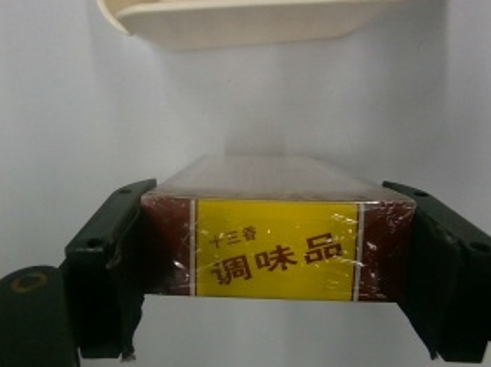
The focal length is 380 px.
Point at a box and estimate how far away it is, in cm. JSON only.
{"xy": [267, 226], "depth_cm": 8.0}
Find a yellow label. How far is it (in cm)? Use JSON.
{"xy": [277, 247], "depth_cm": 8.1}
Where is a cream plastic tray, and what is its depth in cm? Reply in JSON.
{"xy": [187, 14], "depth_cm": 13.8}
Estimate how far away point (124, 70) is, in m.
0.226
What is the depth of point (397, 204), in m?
0.080
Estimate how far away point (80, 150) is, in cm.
23.5
